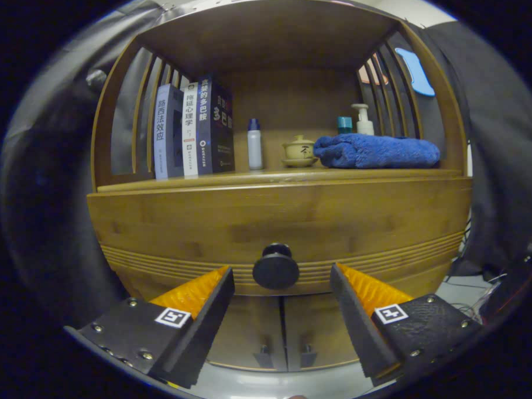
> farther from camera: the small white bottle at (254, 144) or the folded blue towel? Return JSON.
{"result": "small white bottle"}
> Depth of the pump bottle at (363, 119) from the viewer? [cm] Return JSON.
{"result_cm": 43.1}
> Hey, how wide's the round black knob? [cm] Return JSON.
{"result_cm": 3.7}
